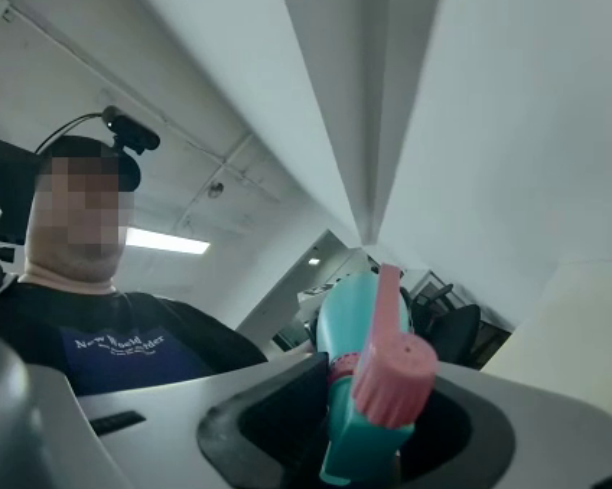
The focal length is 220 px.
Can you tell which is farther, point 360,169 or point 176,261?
point 176,261

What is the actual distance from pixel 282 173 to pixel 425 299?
2627 millimetres

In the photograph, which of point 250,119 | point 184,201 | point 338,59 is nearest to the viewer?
point 338,59

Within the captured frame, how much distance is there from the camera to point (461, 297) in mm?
1430

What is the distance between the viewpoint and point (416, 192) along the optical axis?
2.592 feet

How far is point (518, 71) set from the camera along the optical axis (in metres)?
0.168

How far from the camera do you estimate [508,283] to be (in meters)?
0.628

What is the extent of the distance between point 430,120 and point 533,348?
1.859ft

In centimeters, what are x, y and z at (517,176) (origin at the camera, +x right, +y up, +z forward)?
(42.6, 14.9, 30.7)

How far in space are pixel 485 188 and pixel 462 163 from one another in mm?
88

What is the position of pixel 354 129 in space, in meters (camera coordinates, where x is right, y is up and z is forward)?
(0.144, 0.378, 0.651)

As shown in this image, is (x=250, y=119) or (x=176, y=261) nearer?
(x=250, y=119)

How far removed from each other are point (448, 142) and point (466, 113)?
0.380ft

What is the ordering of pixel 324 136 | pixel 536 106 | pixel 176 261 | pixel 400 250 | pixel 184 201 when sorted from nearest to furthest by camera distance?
pixel 536 106, pixel 324 136, pixel 400 250, pixel 184 201, pixel 176 261

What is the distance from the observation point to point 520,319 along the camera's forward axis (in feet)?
2.405

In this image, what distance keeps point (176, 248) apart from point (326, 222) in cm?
214.0

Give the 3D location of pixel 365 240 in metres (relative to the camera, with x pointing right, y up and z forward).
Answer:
(0.746, 0.057, 2.662)

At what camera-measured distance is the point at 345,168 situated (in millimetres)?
825

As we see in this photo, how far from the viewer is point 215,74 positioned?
1.072 m

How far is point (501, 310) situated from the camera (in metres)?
0.887

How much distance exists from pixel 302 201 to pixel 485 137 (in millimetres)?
3421

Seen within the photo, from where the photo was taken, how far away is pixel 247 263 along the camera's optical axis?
3.844 m

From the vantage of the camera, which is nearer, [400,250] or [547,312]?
[547,312]
